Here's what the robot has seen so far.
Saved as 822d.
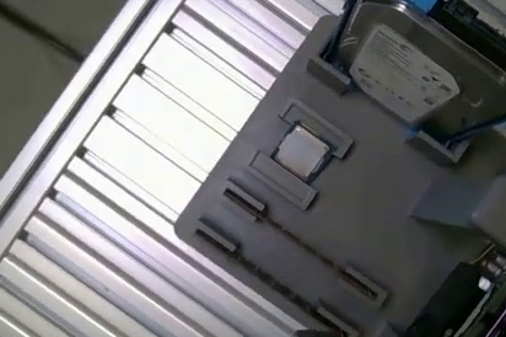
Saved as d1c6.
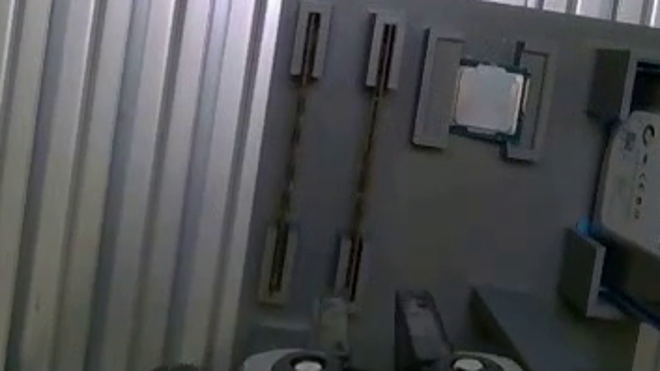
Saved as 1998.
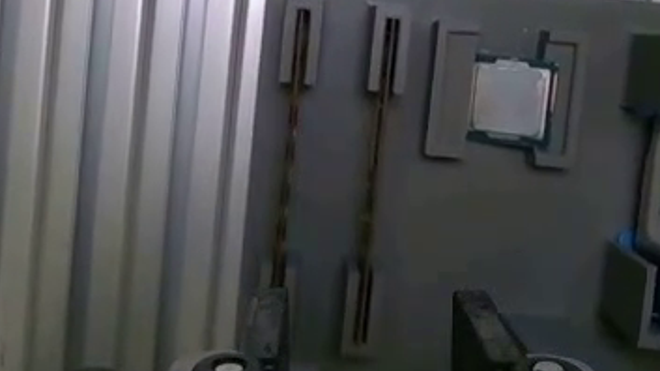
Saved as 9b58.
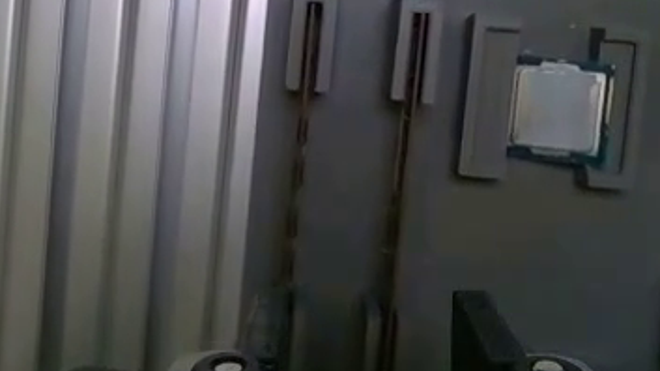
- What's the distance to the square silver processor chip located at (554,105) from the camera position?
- Estimated at 26.3 cm.
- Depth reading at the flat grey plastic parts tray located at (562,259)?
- Its depth is about 27.4 cm.
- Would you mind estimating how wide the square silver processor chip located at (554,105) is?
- 3.2 cm
